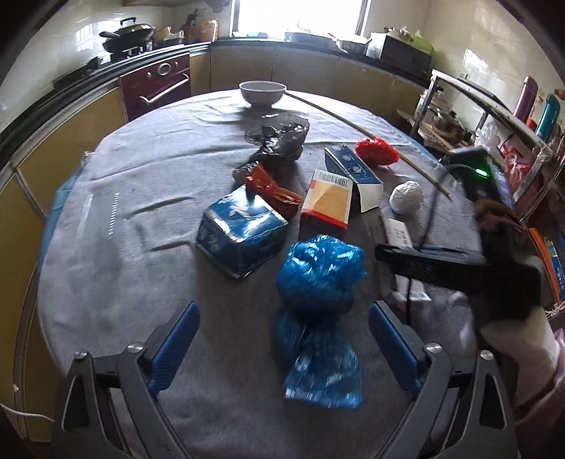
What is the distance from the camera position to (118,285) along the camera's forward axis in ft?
0.58

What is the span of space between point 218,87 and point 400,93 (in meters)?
1.31

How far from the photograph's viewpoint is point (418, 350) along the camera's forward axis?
65 millimetres

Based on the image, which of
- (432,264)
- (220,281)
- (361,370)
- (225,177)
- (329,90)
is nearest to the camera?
(432,264)

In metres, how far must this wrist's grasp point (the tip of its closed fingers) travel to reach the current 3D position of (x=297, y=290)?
0.02

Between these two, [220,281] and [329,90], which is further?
[329,90]

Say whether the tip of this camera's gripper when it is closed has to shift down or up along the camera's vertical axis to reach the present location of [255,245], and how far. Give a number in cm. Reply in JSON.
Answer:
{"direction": "up", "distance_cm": 3.3}

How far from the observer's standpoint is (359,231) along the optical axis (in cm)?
25.4

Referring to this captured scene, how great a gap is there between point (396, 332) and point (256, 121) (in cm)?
45.4

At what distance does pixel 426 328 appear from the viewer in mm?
185

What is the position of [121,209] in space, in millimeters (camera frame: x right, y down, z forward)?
(-218, -45, 233)

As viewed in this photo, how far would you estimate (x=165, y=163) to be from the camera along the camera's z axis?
0.972 ft

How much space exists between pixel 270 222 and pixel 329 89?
1.48 metres

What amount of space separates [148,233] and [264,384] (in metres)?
0.20

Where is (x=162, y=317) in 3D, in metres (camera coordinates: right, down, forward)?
(-0.109, 0.068, 0.168)

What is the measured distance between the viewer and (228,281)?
7.80 inches

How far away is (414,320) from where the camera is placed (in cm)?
19.1

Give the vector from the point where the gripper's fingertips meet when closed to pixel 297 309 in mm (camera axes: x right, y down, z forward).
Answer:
(12, 15, 27)

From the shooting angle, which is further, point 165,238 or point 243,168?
point 243,168

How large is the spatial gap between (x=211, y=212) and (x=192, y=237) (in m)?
0.05

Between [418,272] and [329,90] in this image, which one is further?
[329,90]

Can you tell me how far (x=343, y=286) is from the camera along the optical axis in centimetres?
15.0

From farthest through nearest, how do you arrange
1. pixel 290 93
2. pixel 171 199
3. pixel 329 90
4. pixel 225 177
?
pixel 329 90 → pixel 290 93 → pixel 225 177 → pixel 171 199

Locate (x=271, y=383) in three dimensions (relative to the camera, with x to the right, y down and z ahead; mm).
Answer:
(-8, 114, 148)

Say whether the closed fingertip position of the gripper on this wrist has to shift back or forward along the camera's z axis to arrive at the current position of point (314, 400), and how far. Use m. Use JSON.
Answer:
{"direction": "back", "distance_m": 0.025}

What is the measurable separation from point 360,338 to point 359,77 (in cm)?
159.8

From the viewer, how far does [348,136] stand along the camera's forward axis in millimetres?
415
